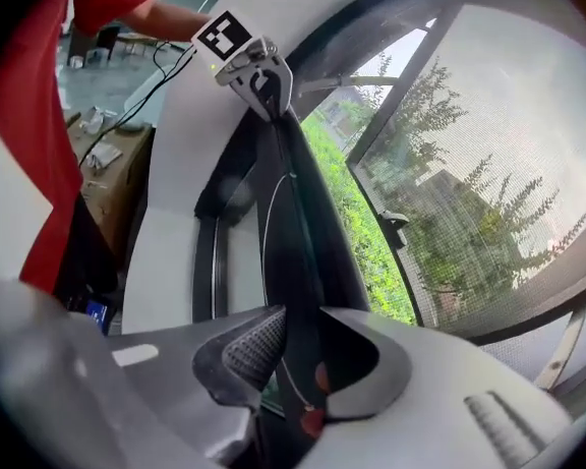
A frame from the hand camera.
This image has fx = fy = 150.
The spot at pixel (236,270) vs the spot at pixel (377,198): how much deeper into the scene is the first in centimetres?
28.8 centimeters.
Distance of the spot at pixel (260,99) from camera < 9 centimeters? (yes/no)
No.
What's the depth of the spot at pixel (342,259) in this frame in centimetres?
11.2 centimeters.
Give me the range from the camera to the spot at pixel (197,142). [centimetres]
43.8 centimeters.
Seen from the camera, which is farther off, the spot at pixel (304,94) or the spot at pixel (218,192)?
The spot at pixel (218,192).
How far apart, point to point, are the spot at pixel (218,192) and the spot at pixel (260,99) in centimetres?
52.7 centimeters.
